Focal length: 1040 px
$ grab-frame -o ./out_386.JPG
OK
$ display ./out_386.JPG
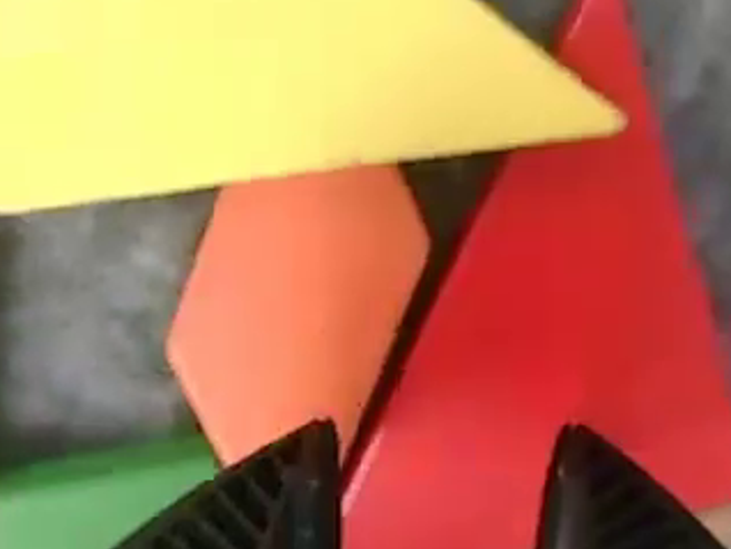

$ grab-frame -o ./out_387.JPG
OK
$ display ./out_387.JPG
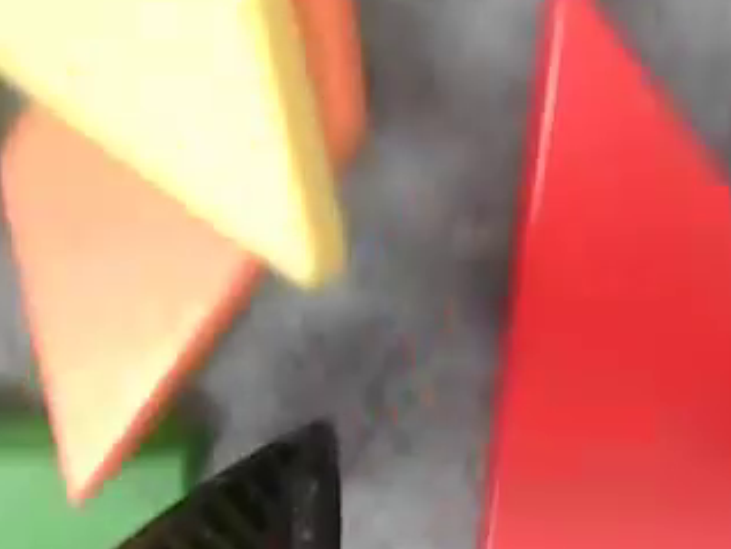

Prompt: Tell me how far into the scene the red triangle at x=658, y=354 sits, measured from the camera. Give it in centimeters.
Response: Roughly 10.3 centimeters.

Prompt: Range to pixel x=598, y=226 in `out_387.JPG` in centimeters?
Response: The depth is 9.8 centimeters.

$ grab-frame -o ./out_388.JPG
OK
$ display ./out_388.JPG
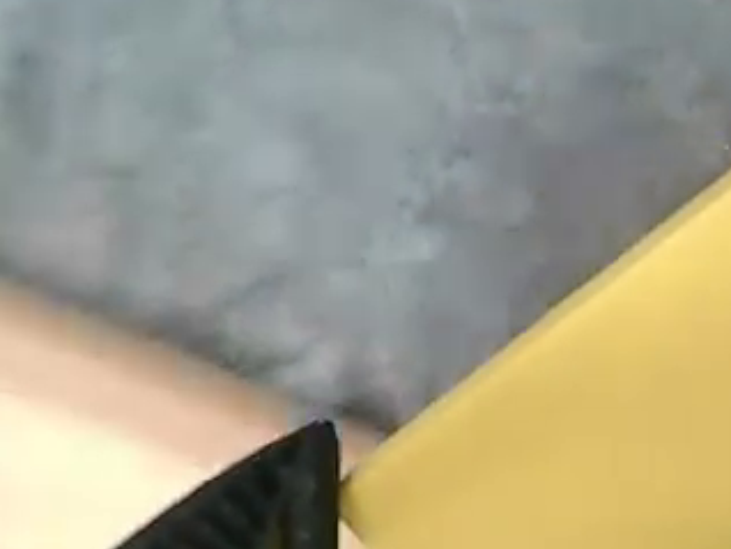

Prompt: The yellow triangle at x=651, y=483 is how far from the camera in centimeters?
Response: Looks like 11.5 centimeters.

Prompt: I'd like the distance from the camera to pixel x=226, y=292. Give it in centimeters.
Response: Approximately 14.7 centimeters.

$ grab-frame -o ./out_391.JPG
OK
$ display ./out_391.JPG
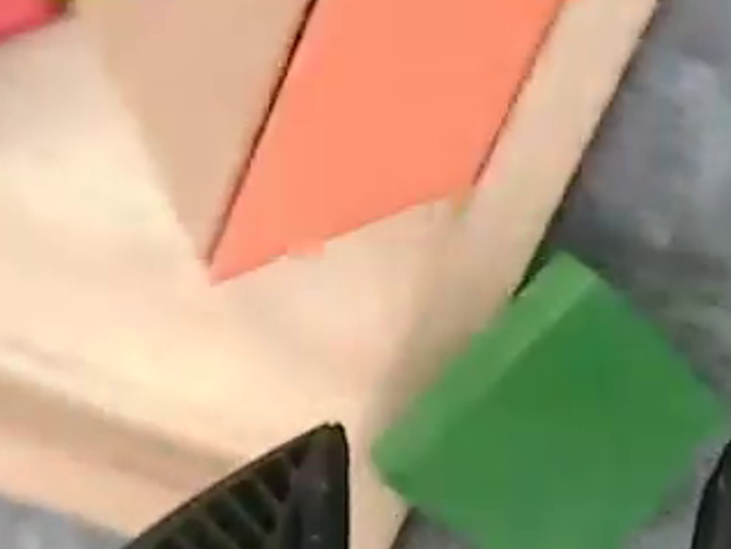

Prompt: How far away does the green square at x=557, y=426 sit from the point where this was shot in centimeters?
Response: Depth: 13.2 centimeters.

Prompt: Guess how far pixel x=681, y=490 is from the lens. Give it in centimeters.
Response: It's 15.0 centimeters away.

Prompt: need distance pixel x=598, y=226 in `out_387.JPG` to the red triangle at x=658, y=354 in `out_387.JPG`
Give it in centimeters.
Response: About 1.5 centimeters.

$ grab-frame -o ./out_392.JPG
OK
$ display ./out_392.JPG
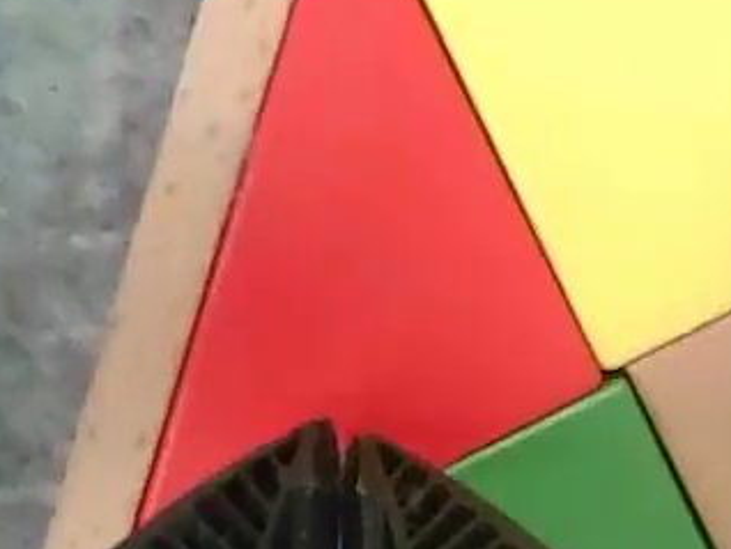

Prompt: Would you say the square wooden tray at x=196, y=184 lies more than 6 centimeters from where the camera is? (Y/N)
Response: Y

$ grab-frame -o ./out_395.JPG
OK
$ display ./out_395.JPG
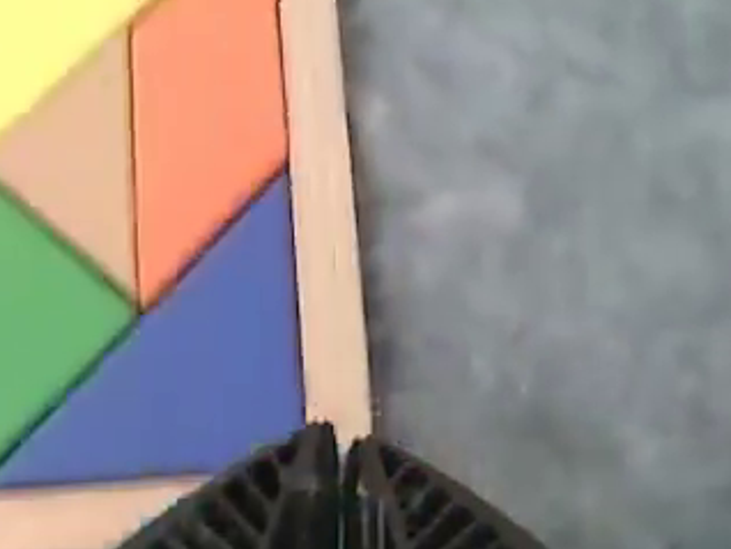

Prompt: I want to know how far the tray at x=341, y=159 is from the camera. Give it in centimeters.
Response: Around 17.7 centimeters.

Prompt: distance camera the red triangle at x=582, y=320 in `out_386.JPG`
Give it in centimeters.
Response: The camera is 12.8 centimeters from the red triangle at x=582, y=320 in `out_386.JPG`.

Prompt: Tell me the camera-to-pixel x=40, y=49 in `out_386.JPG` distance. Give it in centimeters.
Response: It's roughly 10.9 centimeters from the lens.

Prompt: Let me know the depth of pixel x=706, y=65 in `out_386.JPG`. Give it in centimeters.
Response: Pixel x=706, y=65 in `out_386.JPG` sits about 12.4 centimeters away.

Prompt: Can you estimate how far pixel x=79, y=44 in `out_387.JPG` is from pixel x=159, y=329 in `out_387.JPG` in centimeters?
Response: They're about 2.8 centimeters apart.

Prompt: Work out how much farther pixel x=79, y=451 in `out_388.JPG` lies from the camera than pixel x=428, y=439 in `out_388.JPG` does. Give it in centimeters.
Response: 3.8 centimeters behind.

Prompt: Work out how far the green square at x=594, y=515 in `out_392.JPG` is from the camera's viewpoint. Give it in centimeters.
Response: It's about 13.3 centimeters away.

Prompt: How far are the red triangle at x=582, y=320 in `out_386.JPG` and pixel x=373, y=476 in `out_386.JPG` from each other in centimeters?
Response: ~3.4 centimeters

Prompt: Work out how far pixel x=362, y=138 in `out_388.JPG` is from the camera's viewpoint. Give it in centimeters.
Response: Approximately 13.8 centimeters.

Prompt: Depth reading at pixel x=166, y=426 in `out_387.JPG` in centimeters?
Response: I'd estimate 11.9 centimeters.

